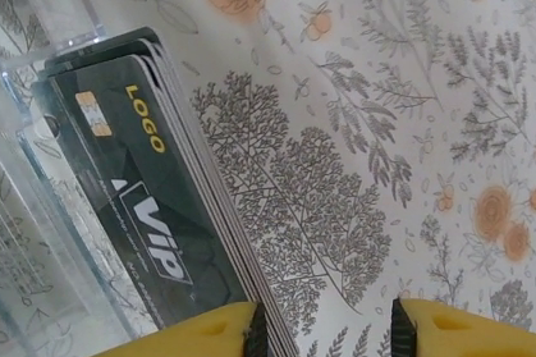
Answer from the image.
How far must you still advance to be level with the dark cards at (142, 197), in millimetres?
Roughly 31 millimetres.
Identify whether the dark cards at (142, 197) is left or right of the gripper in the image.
My answer: left.
